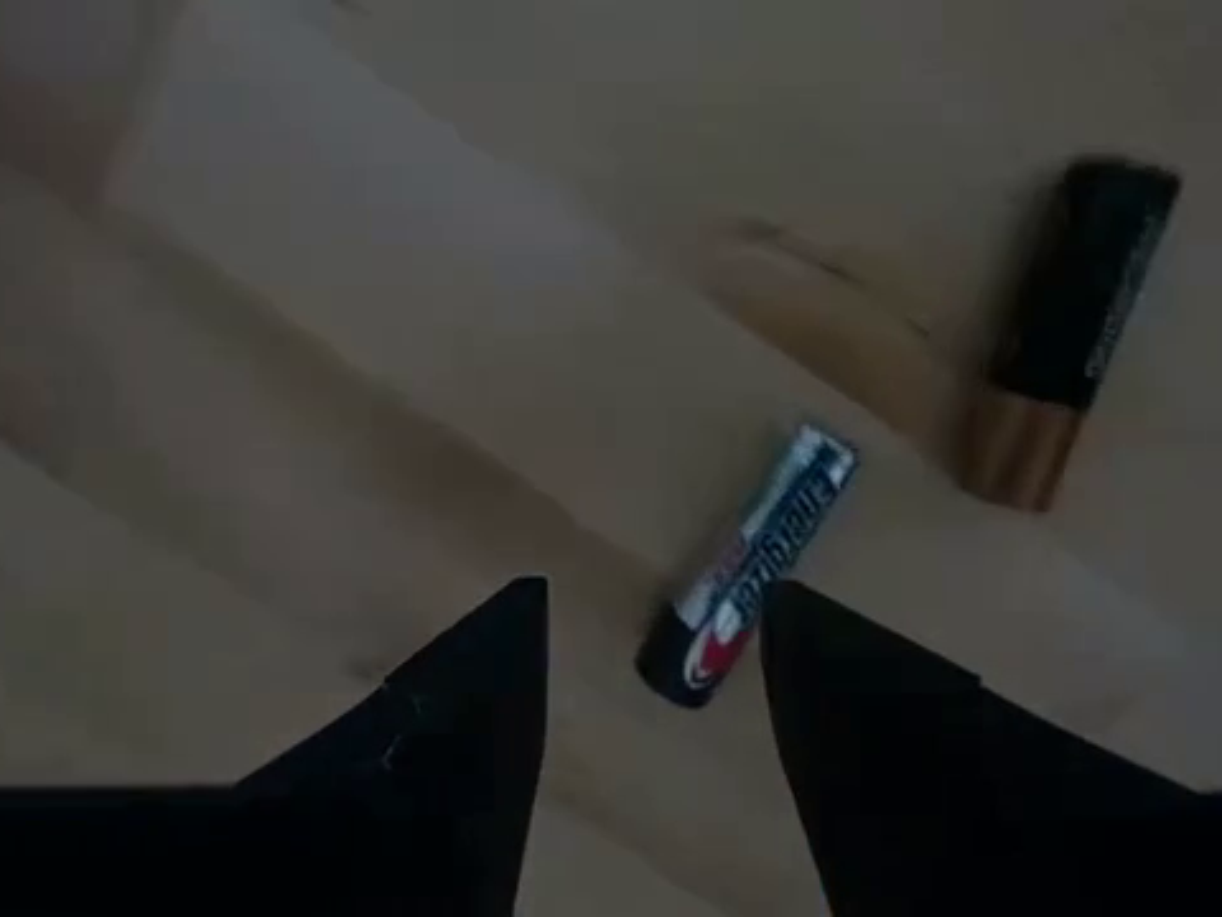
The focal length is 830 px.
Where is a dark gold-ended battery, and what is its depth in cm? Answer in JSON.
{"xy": [1116, 194], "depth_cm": 10.9}
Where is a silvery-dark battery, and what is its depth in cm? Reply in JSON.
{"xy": [703, 632], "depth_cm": 13.3}
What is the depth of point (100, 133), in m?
0.132
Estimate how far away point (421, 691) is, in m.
0.070
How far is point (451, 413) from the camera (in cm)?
13.8
